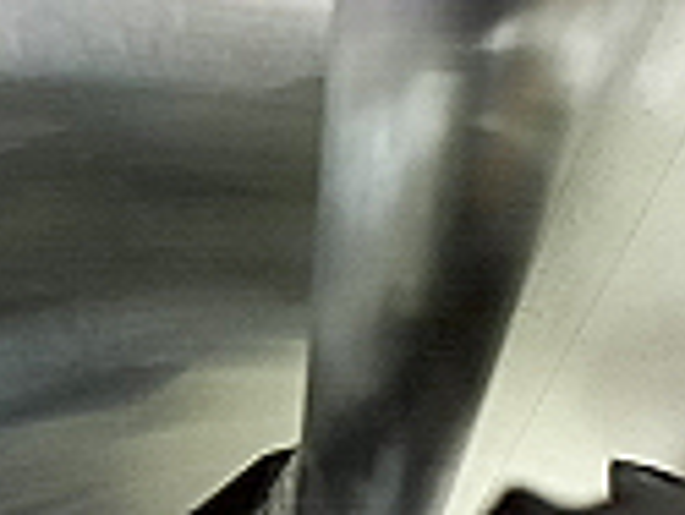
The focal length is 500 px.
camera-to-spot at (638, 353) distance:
79 cm.
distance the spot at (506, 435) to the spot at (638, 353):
34 cm.
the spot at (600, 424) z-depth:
87 cm.
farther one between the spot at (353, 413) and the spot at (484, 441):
The spot at (484, 441).
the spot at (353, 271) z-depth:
10 cm.
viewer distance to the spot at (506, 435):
101 cm.
